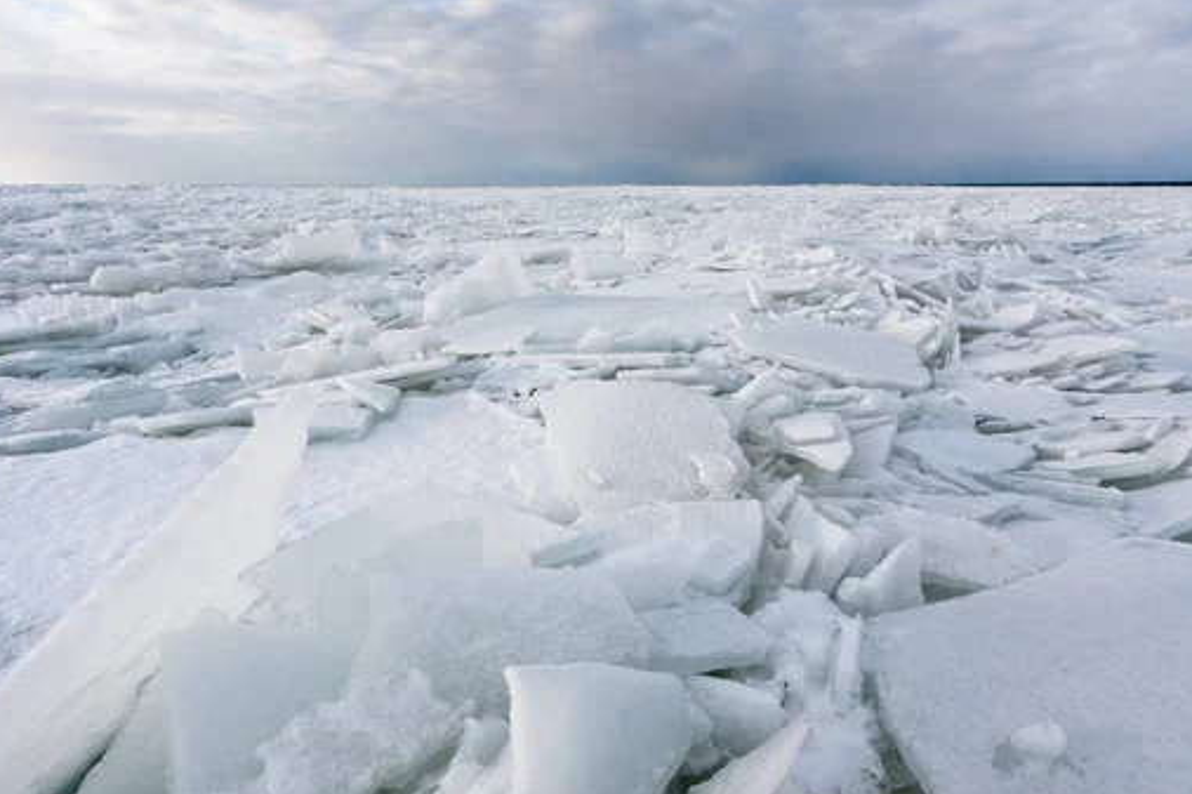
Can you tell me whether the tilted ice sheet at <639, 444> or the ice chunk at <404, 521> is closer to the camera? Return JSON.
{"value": "ice chunk"}
